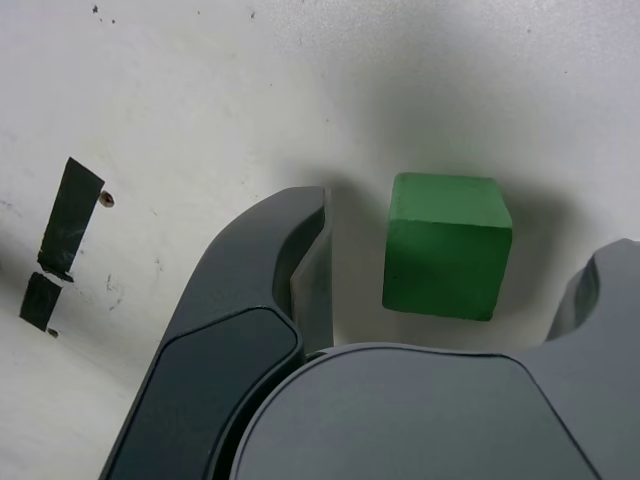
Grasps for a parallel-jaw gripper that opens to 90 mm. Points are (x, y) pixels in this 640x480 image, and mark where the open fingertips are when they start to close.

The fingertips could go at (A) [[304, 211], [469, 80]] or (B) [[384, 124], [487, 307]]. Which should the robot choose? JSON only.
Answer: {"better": "B", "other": "slips"}

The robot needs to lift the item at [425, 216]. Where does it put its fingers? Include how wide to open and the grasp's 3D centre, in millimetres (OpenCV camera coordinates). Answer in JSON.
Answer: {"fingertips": [[361, 220], [521, 234]], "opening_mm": 60, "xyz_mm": [47, -5, 151]}

